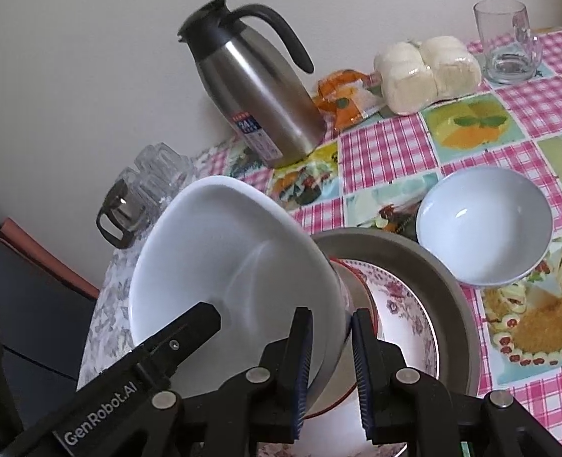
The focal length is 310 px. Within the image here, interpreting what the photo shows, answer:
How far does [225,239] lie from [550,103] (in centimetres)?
41.5

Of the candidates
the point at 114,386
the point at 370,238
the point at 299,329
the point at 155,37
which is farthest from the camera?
the point at 155,37

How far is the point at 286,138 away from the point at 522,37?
0.373 meters

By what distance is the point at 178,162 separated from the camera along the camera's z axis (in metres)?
0.671

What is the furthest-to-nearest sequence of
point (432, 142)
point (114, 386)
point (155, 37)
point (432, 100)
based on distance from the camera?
point (155, 37) > point (432, 100) > point (432, 142) > point (114, 386)

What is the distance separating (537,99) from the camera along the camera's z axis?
0.272 m

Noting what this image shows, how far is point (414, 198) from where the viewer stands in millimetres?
311

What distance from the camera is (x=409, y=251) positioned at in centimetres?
21.3

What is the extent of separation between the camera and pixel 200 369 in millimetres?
143

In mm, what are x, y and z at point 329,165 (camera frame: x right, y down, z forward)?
(67, -89, 423)

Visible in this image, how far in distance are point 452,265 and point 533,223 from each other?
8.1 cm

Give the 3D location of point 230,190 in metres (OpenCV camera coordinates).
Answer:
(-0.022, -0.016, 0.128)

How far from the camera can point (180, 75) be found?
0.583m

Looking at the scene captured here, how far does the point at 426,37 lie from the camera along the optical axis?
45.1 centimetres

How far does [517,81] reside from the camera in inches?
12.12

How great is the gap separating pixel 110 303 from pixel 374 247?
0.586 meters

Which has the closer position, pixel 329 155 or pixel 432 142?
pixel 432 142

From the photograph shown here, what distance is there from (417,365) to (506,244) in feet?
0.433

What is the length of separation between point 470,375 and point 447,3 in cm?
58.8

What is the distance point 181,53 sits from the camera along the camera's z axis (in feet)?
1.779

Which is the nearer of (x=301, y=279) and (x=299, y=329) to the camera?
(x=299, y=329)

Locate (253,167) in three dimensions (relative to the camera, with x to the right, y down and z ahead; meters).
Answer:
(-0.050, -0.107, 0.537)
